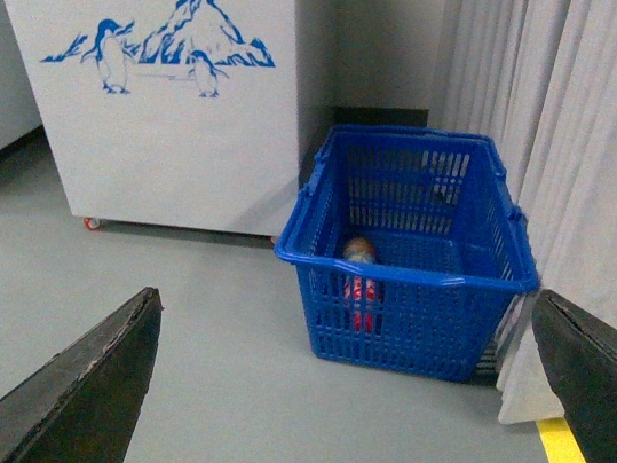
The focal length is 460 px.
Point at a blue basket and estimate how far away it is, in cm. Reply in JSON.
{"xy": [418, 191], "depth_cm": 93.2}
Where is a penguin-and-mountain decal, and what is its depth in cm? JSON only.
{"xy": [199, 37], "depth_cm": 71.7}
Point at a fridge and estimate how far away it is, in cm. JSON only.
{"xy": [176, 40], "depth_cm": 72.6}
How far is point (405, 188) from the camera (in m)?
0.93
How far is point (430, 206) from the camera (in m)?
0.94
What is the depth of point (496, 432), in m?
0.64
